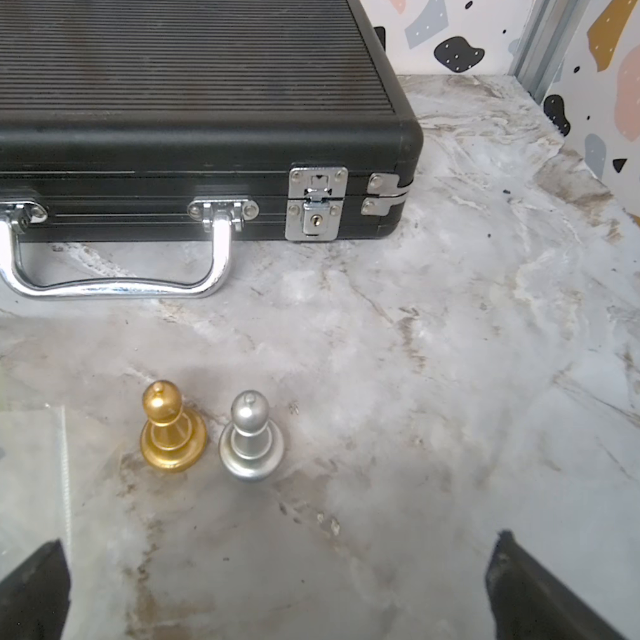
Move the end effector until it points at the black ribbed case at (87,74) — how far in each direction, sideways and vertical?
A. left 10 centimeters, then down 9 centimeters
B. right 10 centimeters, then up 9 centimeters
C. left 10 centimeters, then up 9 centimeters
D. right 10 centimeters, then down 9 centimeters
C. left 10 centimeters, then up 9 centimeters
Is the silver chess pawn at (250,439) further left than the gripper is?
A. Yes
B. No
A. Yes
How far should I advance the hand so its fingertips are level with the silver chess pawn at (250,439)?
A. 3 centimeters
B. 2 centimeters
C. 5 centimeters
C. 5 centimeters
How far forward is the black ribbed case at (87,74), measured from the fingertips along where the gripper points?
A. 56 centimeters
B. 18 centimeters
C. 10 centimeters
D. 31 centimeters
B. 18 centimeters
Left or right of the claw is the gold chess pawn at (173,429)?
A. right
B. left
B. left
What's the depth to the gold chess pawn at (173,429)?
A. 8 centimeters
B. 15 centimeters
B. 15 centimeters
